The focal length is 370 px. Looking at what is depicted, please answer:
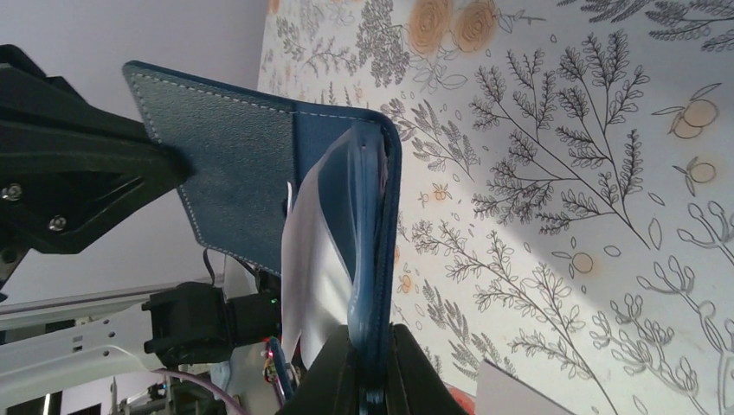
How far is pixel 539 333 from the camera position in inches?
7.20

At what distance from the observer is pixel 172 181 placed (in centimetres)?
15.1

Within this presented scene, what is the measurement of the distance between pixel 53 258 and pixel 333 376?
0.787 metres

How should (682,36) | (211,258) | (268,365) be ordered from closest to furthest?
1. (682,36)
2. (268,365)
3. (211,258)

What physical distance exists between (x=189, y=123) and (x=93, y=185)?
7.5 centimetres

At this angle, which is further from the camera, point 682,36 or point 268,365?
point 268,365

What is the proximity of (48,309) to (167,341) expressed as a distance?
47.3 cm

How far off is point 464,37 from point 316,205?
16.4 centimetres

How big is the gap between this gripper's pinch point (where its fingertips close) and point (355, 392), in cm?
2.2

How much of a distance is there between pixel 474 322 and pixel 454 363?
0.035 m

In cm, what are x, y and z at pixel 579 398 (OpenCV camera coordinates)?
(9.6, 8.5, 16.7)

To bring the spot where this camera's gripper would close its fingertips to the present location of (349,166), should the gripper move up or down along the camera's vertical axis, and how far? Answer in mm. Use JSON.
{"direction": "up", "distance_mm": 46}

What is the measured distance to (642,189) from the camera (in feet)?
0.467

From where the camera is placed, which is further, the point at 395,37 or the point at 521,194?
the point at 395,37

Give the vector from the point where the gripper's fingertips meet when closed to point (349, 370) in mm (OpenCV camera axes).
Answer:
(-6, -3, -23)

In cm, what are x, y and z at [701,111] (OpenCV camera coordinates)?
(11.4, -3.4, 12.6)

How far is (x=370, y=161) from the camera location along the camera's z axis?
9.6 centimetres

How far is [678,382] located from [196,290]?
1.410 feet

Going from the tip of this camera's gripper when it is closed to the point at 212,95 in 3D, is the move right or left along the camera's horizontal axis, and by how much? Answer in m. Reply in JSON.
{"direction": "left", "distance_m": 0.054}

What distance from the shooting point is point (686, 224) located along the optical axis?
5.17 inches

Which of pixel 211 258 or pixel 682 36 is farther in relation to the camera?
pixel 211 258

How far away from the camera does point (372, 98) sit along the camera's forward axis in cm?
29.6

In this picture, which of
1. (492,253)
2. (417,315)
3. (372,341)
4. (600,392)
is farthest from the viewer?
(417,315)

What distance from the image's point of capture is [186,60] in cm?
54.5

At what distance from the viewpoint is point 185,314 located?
1.333ft

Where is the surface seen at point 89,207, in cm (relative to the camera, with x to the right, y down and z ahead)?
(-12.8, -0.1, 16.9)

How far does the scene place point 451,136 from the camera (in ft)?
0.743
